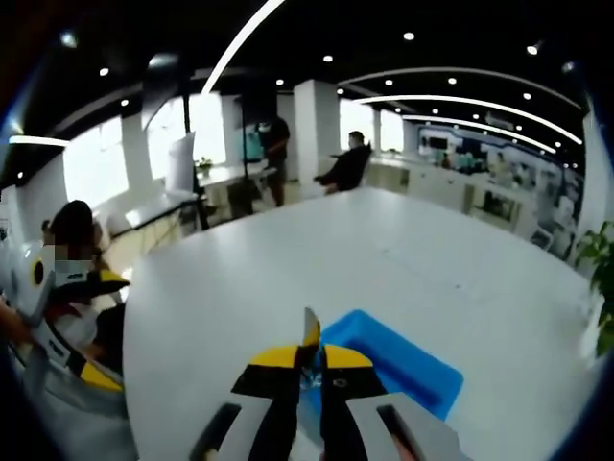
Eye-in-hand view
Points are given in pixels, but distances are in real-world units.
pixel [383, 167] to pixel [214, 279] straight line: 11 feet.
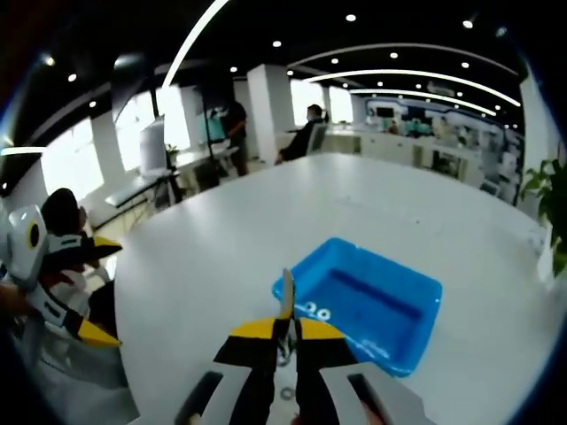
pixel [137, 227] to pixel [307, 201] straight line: 2 feet.
